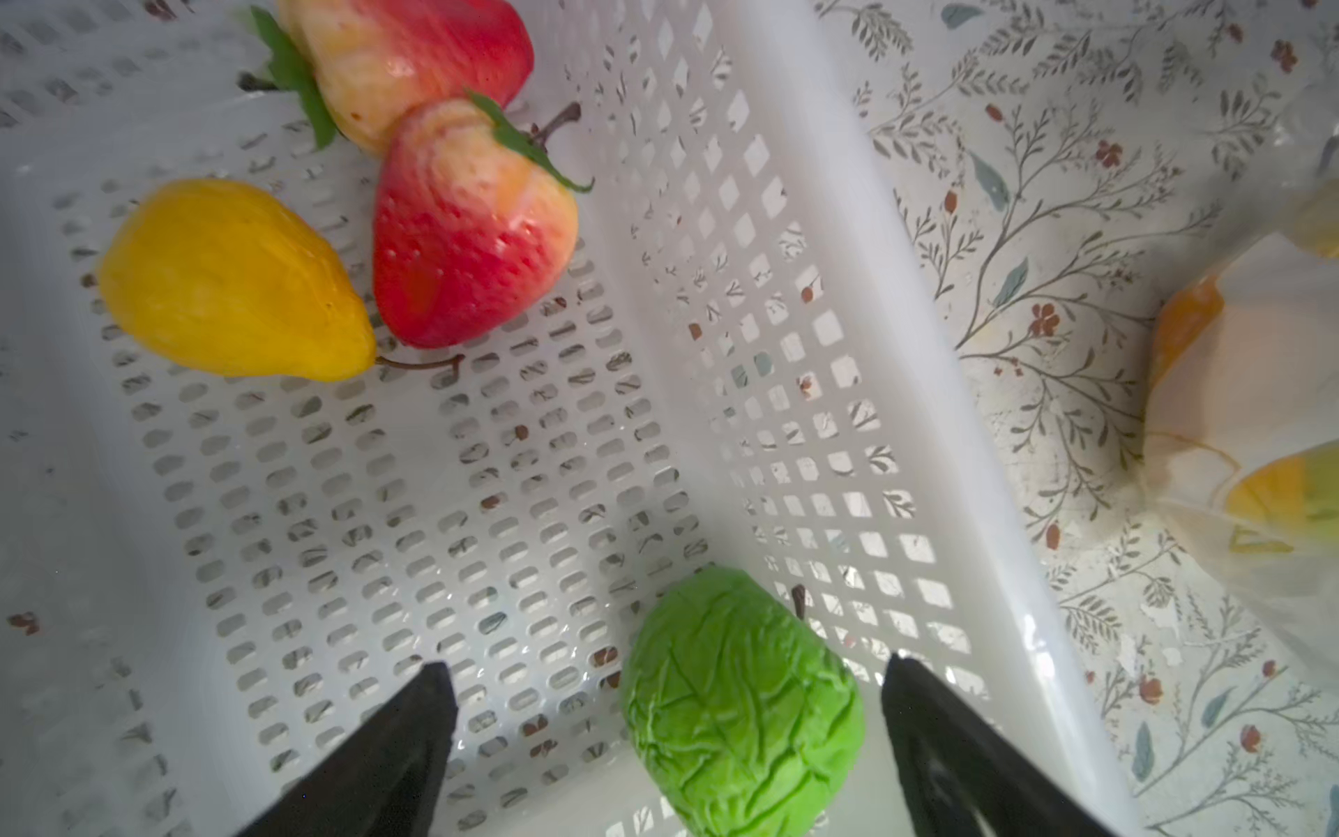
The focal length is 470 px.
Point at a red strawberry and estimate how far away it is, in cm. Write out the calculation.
Position in the image: (476, 204)
Edges: (375, 212), (576, 235)
Size in the image = √((576 − 375)² + (235 − 212)²) = 202 px
Physical size ≈ 6.0 cm
Depth = focal length × physical size ÷ size in the image = 470 × 6.0 ÷ 202 = 14.0 cm
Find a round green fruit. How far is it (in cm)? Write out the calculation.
Position in the image: (741, 699)
Edges: (660, 788), (815, 634)
Size in the image = √((815 − 660)² + (788 − 634)²) = 218 px
Physical size ≈ 5.6 cm
Depth = focal length × physical size ÷ size in the image = 470 × 5.6 ÷ 218 = 12.1 cm
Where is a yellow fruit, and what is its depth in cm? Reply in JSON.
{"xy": [225, 283], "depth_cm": 12.3}
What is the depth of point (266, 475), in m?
0.168
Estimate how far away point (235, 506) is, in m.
0.166
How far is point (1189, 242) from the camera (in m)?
0.235
